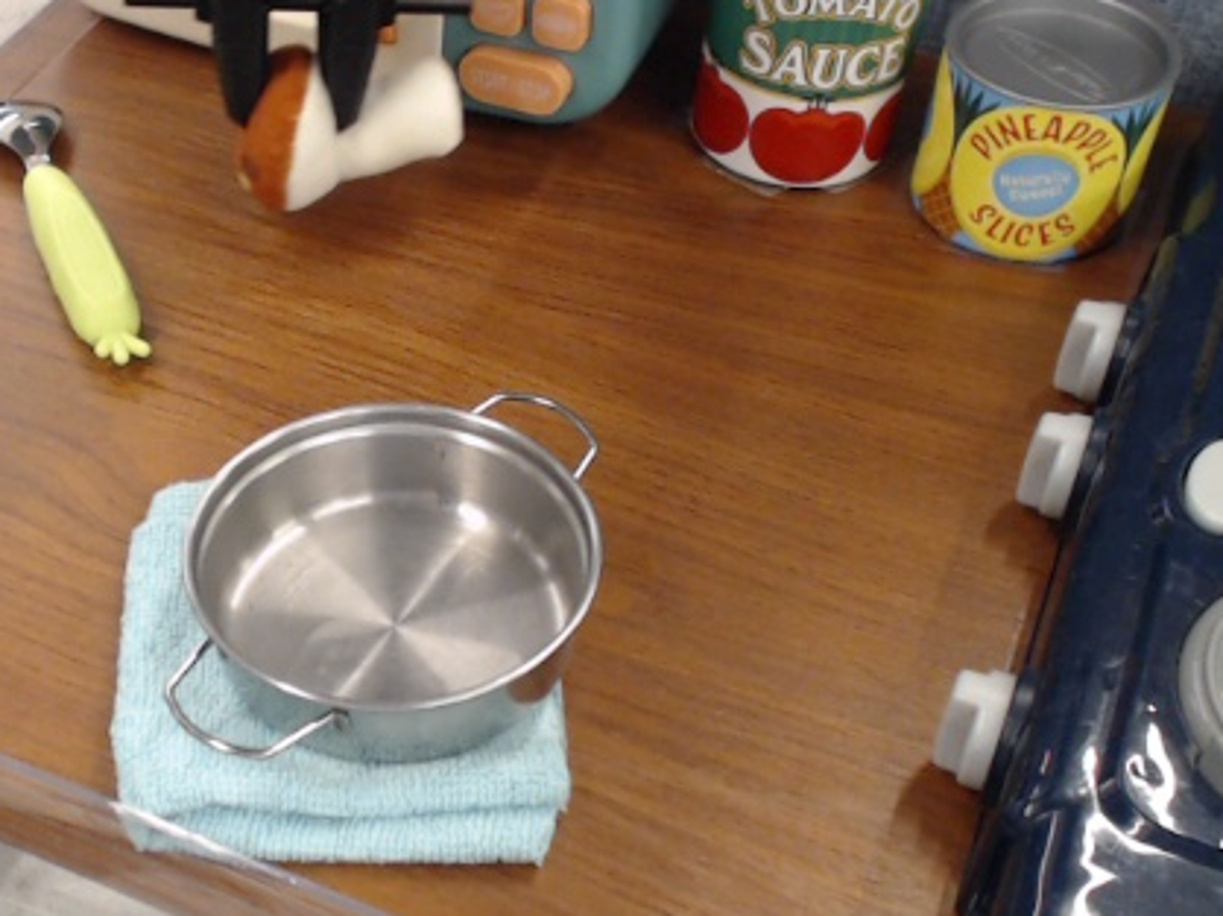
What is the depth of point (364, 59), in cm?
51.6
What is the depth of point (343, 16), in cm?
50.5
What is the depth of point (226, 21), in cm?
50.5
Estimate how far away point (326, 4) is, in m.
0.513
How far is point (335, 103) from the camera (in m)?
0.529
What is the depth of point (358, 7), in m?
0.503
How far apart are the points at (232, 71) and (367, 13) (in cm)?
4.4
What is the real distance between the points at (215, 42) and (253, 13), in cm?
1.5
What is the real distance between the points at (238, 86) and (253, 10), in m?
0.027
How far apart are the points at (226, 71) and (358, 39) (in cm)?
4.0
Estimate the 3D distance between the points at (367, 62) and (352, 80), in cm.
0.8
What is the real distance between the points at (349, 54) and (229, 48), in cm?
3.5
